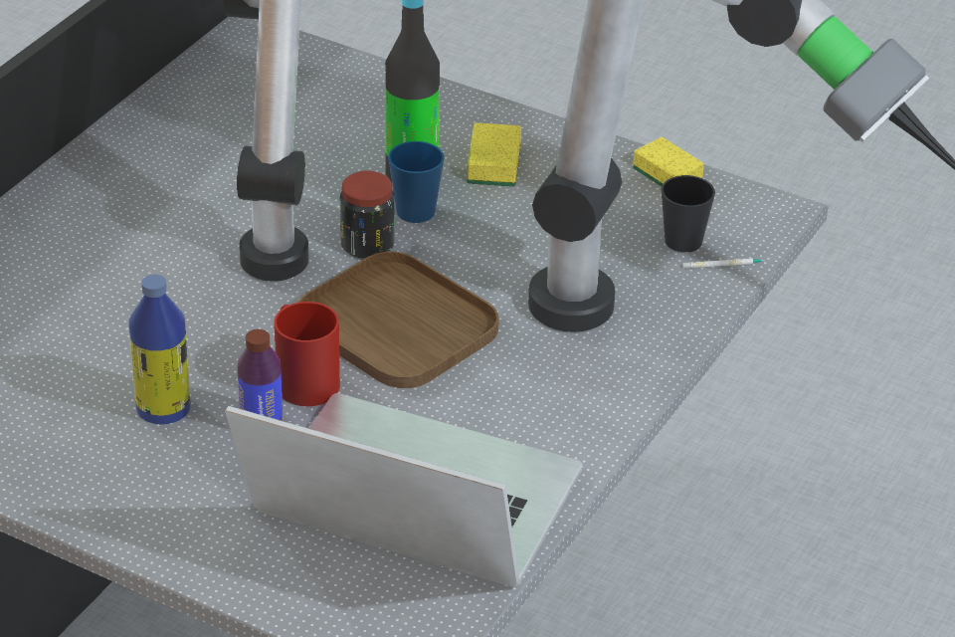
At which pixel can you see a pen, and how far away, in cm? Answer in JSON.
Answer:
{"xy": [720, 263], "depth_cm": 339.3}

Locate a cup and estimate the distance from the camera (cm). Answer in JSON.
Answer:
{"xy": [685, 211], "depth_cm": 336.5}

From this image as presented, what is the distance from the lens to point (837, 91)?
2.94 metres

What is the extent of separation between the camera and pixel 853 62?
294.8 centimetres

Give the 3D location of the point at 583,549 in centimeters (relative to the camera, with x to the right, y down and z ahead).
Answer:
(18.2, 39.7, 423.6)

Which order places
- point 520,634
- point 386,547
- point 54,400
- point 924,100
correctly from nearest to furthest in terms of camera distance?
point 386,547
point 54,400
point 520,634
point 924,100

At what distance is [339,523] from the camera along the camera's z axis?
2935mm

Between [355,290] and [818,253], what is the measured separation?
5.885 feet

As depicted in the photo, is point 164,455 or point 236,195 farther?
point 236,195

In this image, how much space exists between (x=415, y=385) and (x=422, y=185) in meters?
0.36

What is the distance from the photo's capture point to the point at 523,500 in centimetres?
300.0

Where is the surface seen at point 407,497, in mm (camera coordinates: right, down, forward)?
(-80, 204, 2820)

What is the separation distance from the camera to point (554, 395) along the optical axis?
317.5 centimetres

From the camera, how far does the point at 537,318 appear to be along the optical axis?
3287mm

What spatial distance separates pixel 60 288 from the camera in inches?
131.07

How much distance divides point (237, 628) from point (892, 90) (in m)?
1.00

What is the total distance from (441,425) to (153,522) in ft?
1.26

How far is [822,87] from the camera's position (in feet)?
17.68

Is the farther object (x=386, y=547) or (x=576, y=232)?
(x=576, y=232)
